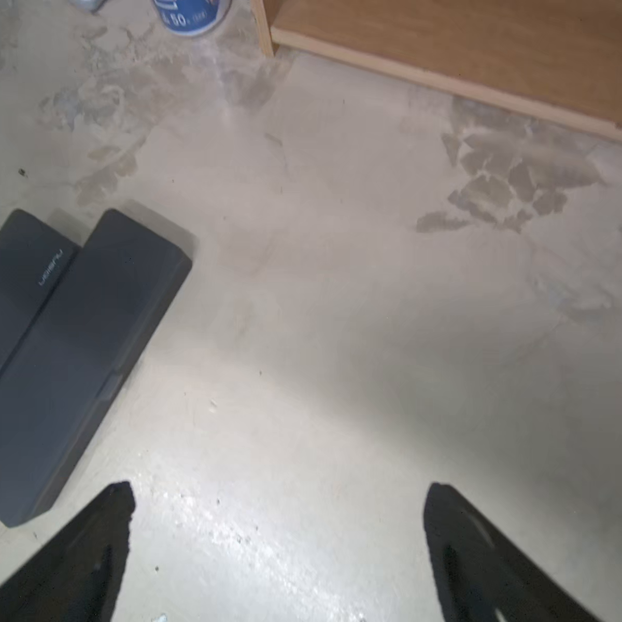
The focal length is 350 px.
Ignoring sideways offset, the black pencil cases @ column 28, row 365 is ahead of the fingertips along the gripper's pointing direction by 0.134 m.
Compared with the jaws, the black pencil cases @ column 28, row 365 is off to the left.
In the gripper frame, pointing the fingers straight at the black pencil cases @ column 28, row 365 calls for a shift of 0.172 m left and 0.051 m down.
